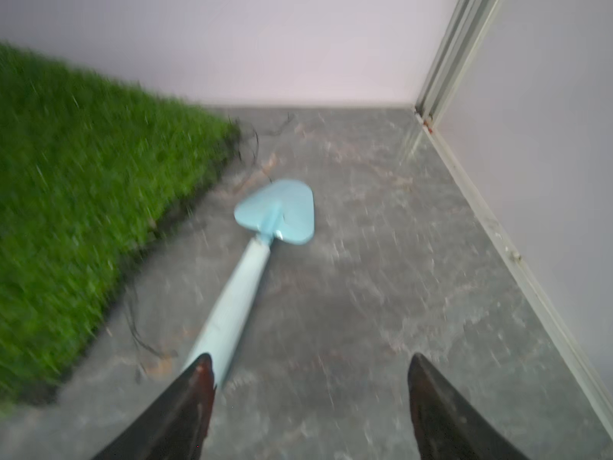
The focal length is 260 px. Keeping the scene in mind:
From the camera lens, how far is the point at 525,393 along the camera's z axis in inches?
7.69

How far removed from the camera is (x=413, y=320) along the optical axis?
8.54 inches

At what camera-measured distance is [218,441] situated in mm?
163

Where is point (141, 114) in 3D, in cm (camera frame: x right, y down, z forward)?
(-18.2, -11.8, 28.2)

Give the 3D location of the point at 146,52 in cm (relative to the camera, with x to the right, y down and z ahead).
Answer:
(-20.5, -21.2, 32.7)

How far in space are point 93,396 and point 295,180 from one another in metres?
0.23

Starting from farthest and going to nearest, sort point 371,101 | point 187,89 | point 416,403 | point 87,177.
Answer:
point 371,101
point 187,89
point 87,177
point 416,403

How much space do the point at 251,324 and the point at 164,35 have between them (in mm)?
342

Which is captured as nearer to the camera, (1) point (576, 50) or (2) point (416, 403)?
(2) point (416, 403)

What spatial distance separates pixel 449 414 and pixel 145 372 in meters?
0.19

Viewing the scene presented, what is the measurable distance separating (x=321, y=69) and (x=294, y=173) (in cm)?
16.3

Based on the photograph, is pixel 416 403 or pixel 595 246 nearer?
pixel 416 403

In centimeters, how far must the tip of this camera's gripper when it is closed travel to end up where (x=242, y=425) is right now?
10.8

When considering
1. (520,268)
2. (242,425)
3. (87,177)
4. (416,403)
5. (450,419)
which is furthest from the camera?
(520,268)

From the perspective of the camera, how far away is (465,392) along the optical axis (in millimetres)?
191

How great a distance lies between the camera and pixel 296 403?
17.8cm

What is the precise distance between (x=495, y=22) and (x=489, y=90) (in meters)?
0.07

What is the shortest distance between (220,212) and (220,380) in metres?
0.14

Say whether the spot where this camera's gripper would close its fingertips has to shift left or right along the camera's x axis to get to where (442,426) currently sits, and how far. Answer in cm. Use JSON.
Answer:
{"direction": "right", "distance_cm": 3.8}

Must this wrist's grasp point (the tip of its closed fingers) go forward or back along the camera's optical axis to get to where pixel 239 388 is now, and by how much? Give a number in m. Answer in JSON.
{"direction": "forward", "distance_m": 0.083}

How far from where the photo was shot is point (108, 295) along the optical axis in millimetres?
188

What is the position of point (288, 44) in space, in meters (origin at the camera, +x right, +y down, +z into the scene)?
(-0.024, -0.226, 0.333)

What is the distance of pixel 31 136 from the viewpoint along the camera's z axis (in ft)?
0.83

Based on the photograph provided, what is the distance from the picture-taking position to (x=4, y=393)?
0.17 meters

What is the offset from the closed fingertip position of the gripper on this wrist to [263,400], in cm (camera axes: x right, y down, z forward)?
(-3.0, 5.9, 8.1)

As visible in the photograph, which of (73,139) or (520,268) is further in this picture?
(520,268)

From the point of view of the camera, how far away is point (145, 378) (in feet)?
0.58
